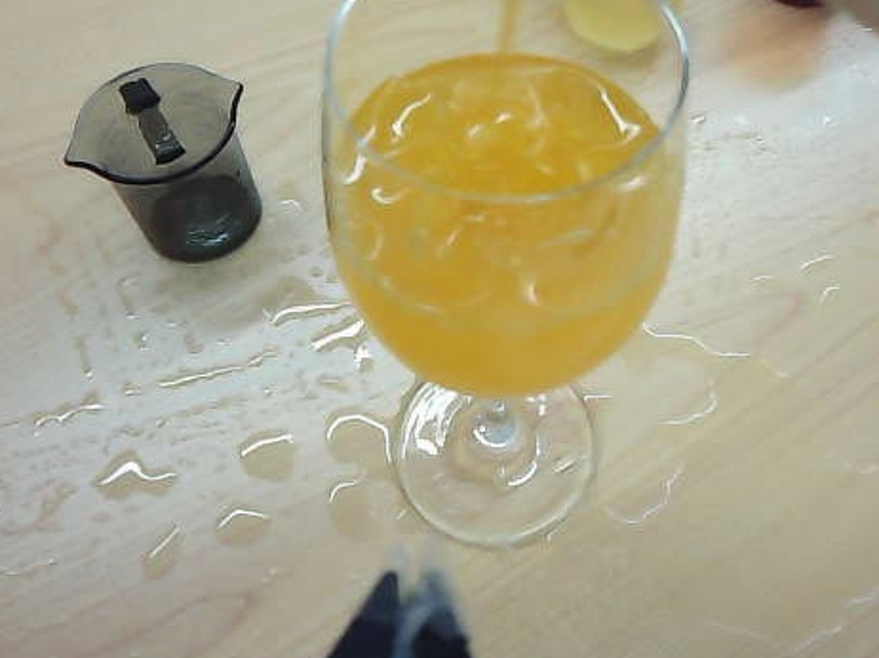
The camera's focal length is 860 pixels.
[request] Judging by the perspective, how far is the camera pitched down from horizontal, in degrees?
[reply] 63
